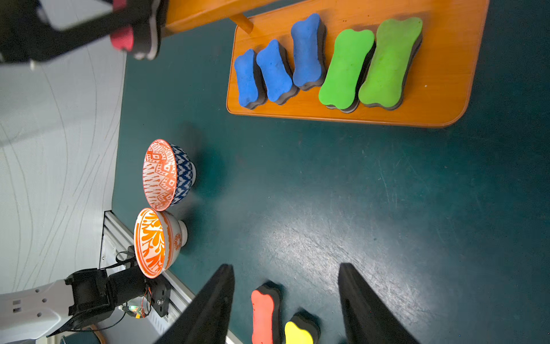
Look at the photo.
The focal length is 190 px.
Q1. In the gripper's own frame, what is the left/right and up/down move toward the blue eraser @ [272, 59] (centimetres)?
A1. left by 1.5 cm / up by 9.5 cm

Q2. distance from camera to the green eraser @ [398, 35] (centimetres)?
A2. 17.0 cm

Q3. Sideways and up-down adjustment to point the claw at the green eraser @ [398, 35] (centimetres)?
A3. right by 10.0 cm / up by 11.1 cm

